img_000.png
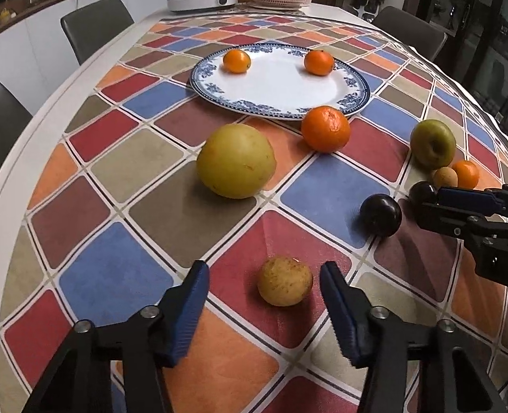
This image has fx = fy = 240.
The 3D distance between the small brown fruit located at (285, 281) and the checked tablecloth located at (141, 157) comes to 6.2 in.
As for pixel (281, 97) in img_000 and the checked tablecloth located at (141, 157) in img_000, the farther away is pixel (281, 97) in img_000.
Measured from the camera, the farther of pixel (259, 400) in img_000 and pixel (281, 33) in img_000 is pixel (281, 33) in img_000.
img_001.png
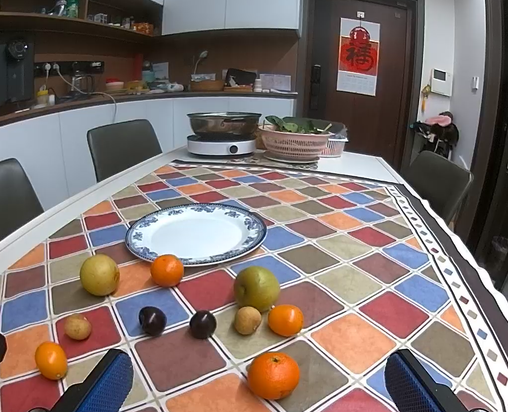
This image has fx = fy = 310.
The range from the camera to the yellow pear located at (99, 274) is 12.0 in.
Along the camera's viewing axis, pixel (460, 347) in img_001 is 9.9 in out.
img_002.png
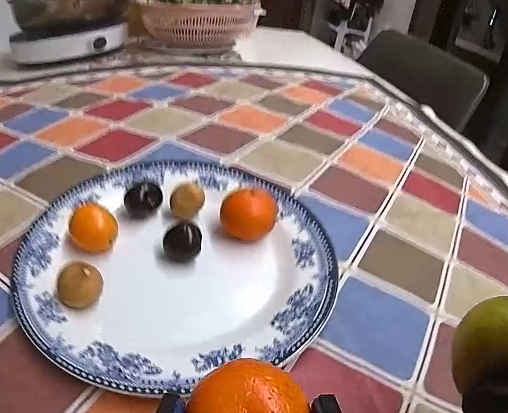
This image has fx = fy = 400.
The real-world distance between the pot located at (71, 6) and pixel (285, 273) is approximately 25.4 in.
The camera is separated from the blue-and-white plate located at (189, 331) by 8.4 in.
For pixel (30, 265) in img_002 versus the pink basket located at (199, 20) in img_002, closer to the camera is pixel (30, 265) in img_002.
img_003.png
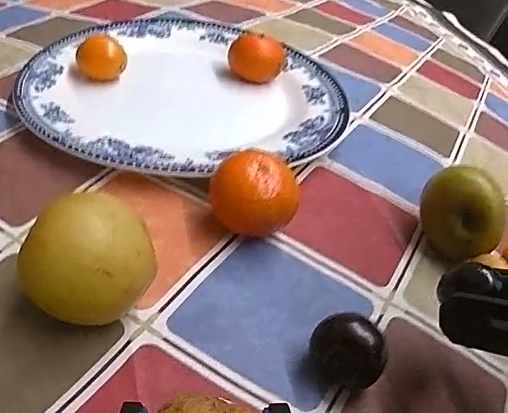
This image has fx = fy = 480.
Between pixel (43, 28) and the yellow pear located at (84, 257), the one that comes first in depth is the yellow pear located at (84, 257).
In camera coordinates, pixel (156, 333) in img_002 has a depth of 8.2 in.
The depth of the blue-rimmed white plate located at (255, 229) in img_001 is 18.8 in.
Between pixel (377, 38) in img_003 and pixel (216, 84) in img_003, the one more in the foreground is pixel (216, 84) in img_003.
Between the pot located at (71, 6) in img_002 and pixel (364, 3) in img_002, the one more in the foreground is the pot located at (71, 6) in img_002.
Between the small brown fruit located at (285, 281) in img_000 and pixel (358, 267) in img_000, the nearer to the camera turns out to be the small brown fruit located at (285, 281) in img_000.
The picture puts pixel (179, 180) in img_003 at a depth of 9.6 in.
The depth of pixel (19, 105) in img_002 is 19.3 in.
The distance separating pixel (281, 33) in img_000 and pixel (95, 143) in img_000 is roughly 16.6 in.
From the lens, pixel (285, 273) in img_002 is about 10.2 in away.
